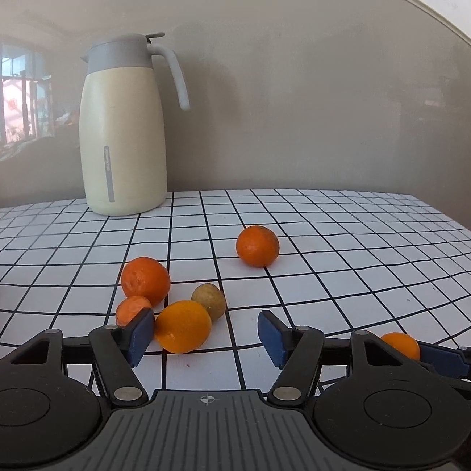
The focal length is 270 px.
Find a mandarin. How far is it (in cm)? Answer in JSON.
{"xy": [144, 277], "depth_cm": 19.2}
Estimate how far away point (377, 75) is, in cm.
40.9
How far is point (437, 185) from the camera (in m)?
0.537
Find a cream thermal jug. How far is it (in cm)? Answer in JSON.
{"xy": [122, 144], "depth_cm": 32.8}
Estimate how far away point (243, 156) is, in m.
0.483
